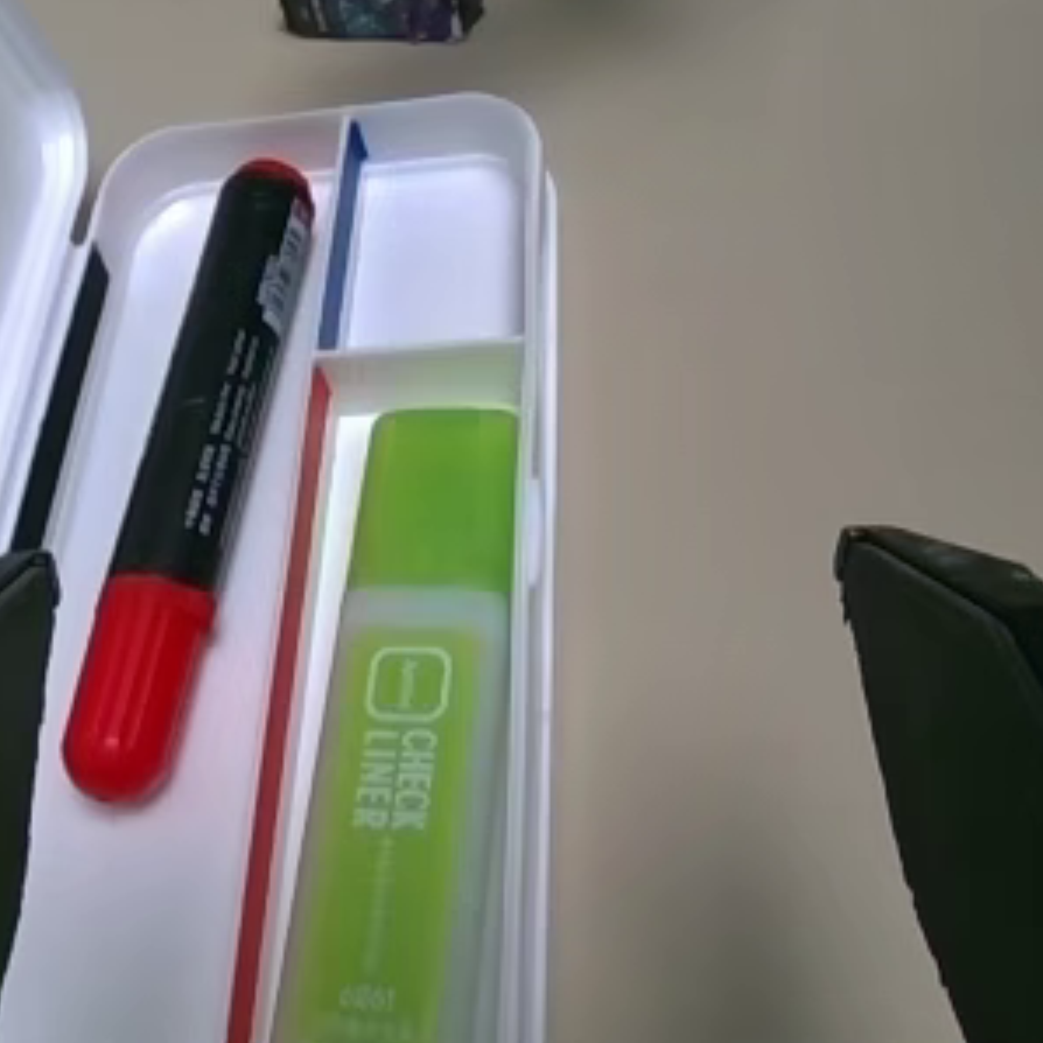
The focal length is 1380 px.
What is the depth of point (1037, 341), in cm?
22.1
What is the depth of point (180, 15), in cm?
31.6
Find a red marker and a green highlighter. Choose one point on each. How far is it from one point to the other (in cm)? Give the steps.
Red marker: pixel (190, 484), depth ≈ 21.8 cm
Green highlighter: pixel (411, 778), depth ≈ 18.5 cm
Difference across the image ≈ 5.3 cm
Depth difference = 21.8 - 18.5 = 3.3 cm
Distance = √(difference across the image² + depth difference²) = √(5.3² + 3.3²) = 6.2 cm
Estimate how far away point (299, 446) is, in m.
0.225
